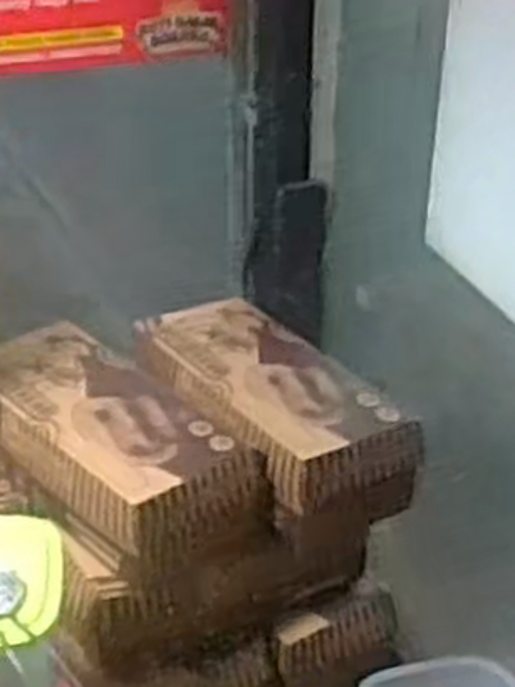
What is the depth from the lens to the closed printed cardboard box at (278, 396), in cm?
84.4
